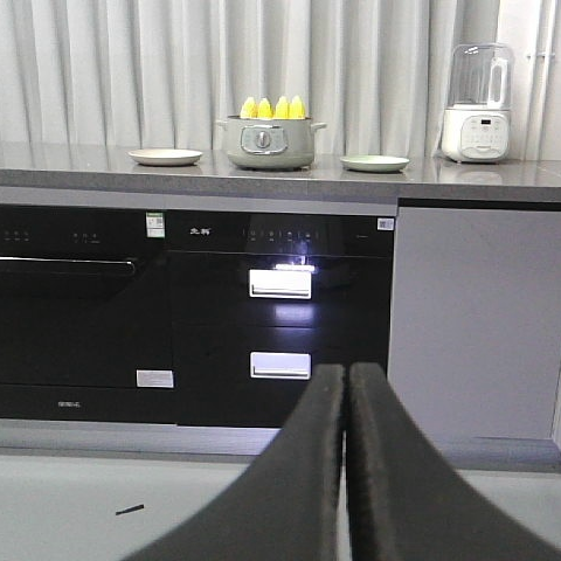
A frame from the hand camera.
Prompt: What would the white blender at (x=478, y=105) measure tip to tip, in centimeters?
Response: approximately 35.9 centimeters

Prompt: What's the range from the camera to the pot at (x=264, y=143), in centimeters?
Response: approximately 149.3 centimeters

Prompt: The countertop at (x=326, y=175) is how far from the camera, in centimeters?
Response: approximately 149.9 centimeters

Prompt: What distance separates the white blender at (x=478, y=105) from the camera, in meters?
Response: approximately 1.837 meters

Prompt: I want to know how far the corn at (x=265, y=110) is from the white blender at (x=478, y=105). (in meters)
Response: approximately 0.672 meters

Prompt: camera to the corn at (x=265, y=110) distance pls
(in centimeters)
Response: approximately 165.8 centimeters

